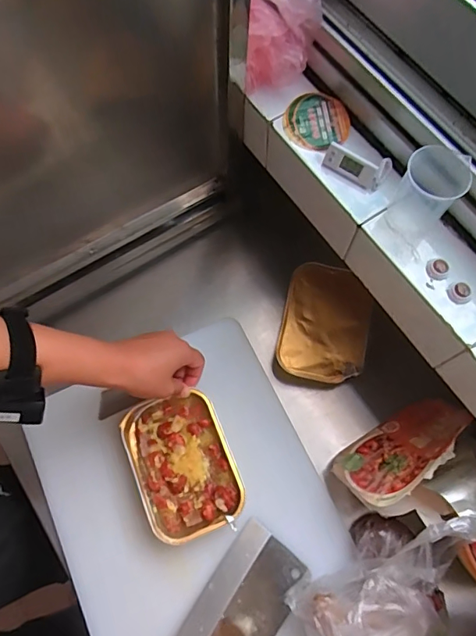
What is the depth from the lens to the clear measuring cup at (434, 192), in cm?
42.1
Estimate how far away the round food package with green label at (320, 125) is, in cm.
48.5
